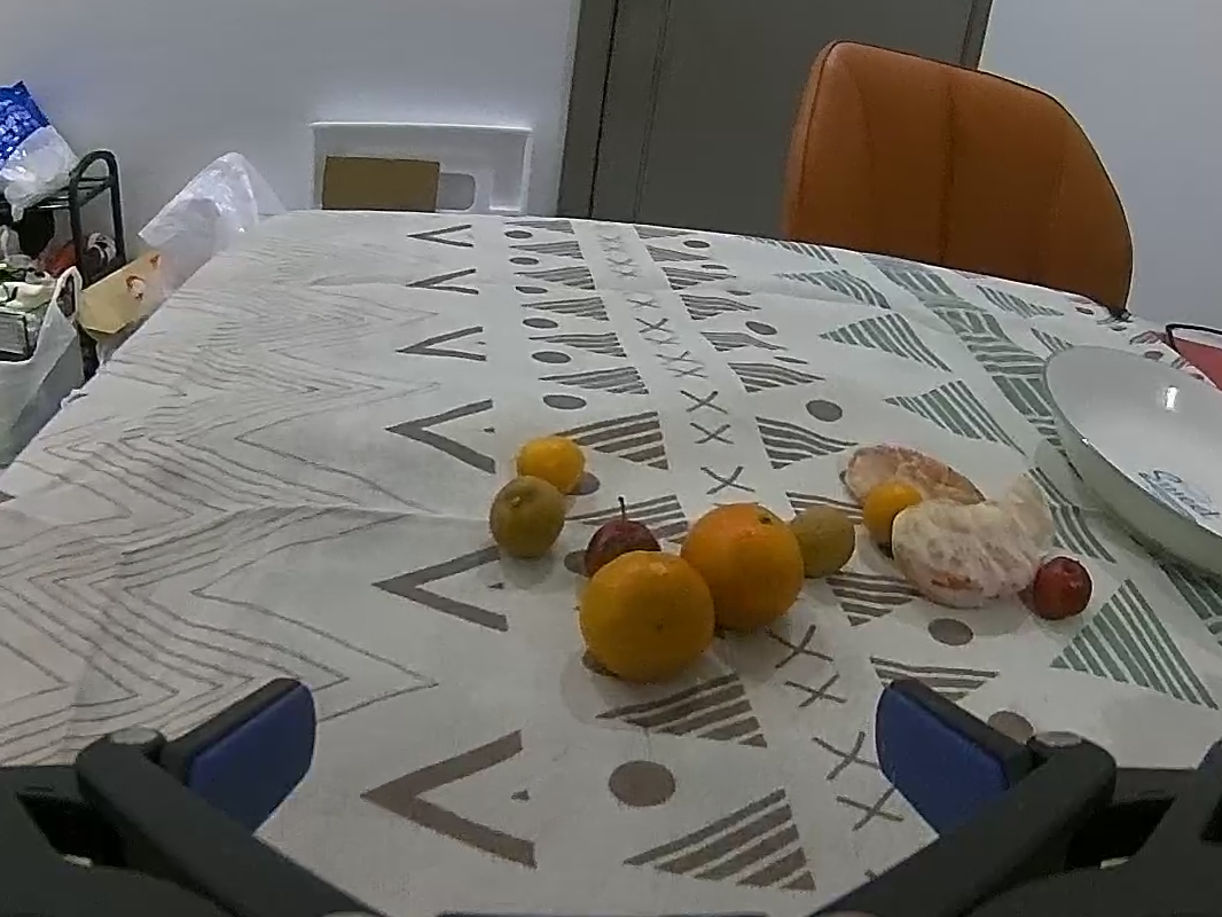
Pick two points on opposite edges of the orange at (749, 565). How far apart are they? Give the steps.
Physical size ≈ 4.1 cm
Edge pixels: (718, 507), (776, 617)
Size in pixels = √((776 − 718)² + (617 − 507)²) = 124 px
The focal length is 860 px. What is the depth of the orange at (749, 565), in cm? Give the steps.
Distance from the camera = focal length × physical size ÷ size in pixels = 860 × 4.1 ÷ 124 = 28.4 cm
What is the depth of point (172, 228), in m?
1.472
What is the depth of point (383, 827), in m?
0.198
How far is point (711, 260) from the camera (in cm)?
55.8
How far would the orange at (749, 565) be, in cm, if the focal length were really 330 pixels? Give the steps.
Distance from the camera = focal length × physical size ÷ size in pixels = 330 × 4.1 ÷ 124 = 10.9 cm
